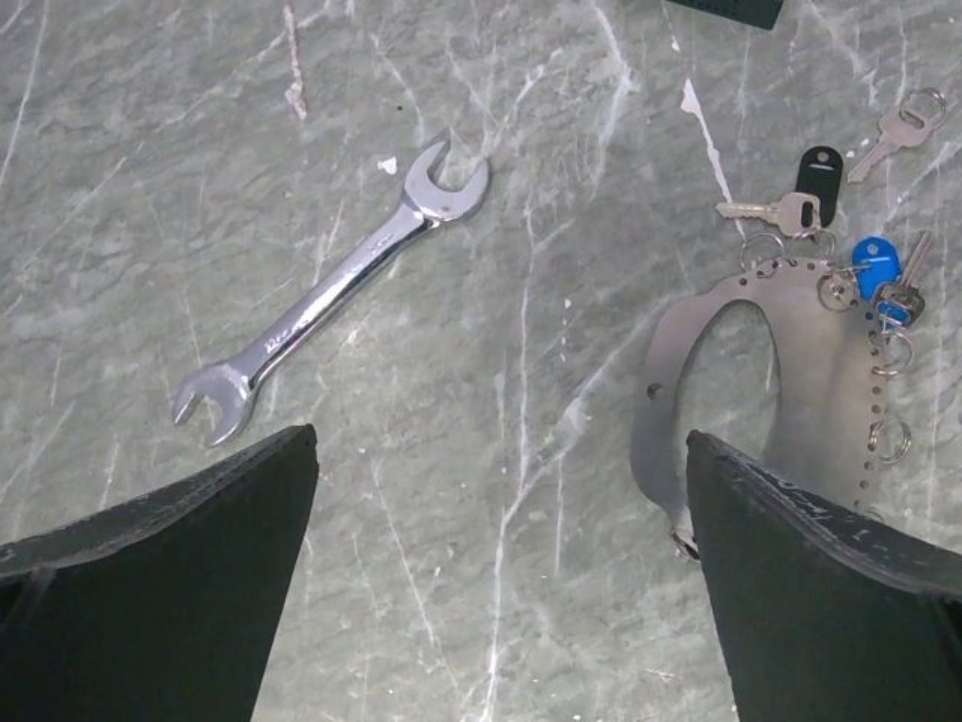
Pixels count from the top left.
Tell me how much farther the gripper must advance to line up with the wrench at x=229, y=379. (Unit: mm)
Around 142 millimetres
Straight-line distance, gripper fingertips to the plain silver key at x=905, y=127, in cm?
Around 32.5 centimetres
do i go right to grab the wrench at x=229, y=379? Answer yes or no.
No
